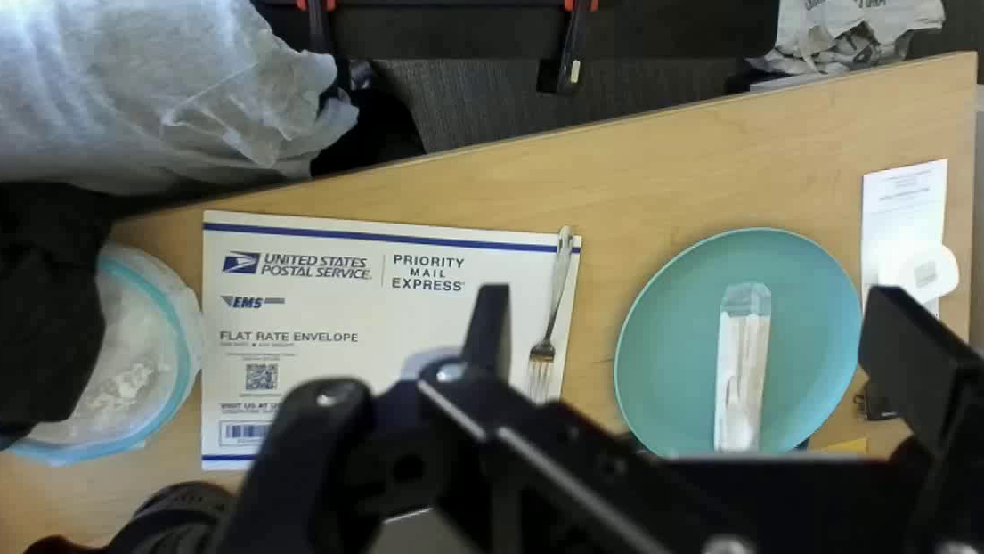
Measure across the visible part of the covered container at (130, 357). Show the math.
True span ≈ 16.3 cm
Edge pixels: (80, 460), (171, 269)
Apparent span = √((171 - 80)² + (460 - 269)²) = 212 px
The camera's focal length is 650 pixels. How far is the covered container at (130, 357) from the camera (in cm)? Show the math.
Distance from the camera = focal length × true span / apparent span = 650 × 16.3 / 212 = 50.0 cm
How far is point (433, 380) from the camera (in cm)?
11.2
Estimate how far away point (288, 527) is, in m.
0.080
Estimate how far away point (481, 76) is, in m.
1.417
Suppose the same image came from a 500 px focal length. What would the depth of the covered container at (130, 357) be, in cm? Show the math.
Distance from the camera = focal length × true span / apparent span = 500 × 16.3 / 212 = 38.4 cm
